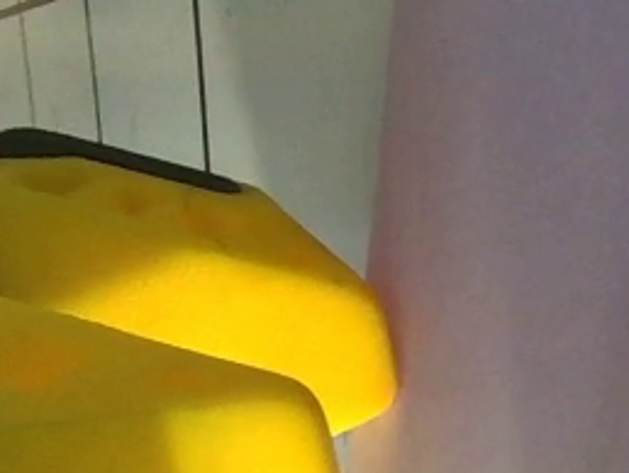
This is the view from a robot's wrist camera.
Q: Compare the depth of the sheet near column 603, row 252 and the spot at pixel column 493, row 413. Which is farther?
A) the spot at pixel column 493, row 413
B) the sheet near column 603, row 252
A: A)
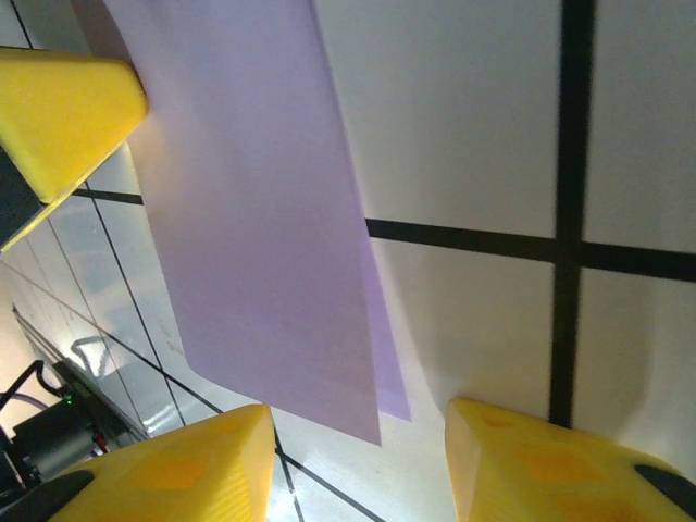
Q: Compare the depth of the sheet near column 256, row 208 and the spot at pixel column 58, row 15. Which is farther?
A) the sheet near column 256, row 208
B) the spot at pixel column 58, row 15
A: B)
